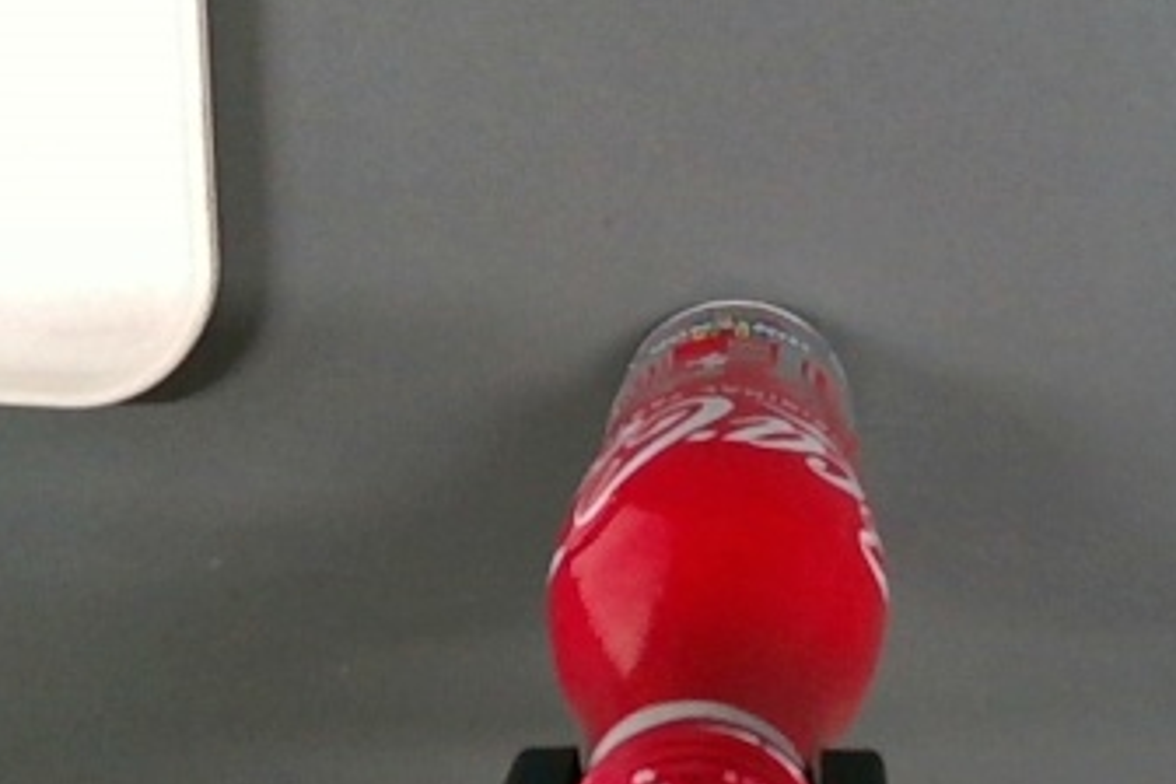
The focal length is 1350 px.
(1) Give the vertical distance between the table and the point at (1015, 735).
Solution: It's 0.0 centimeters up.
